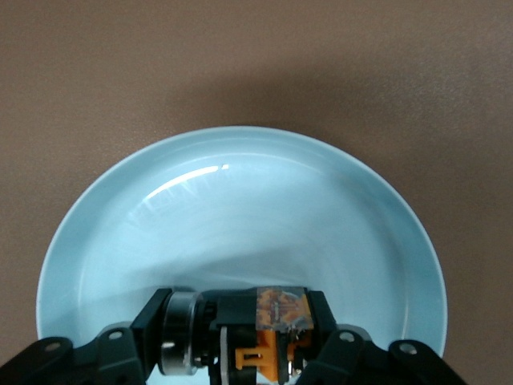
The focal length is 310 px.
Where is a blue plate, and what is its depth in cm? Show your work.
Position in the image: (228, 208)
Edges: (55, 233), (429, 242)
Span in pixels = √((429 - 55)² + (242 - 233)²) = 374 px
Physical span ≈ 16.0 cm
Distance = focal length × physical span / span in pixels = 310 × 16.0 / 374 = 13.3 cm
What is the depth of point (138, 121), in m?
0.142
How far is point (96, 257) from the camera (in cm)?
14.4
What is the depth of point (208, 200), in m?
0.142
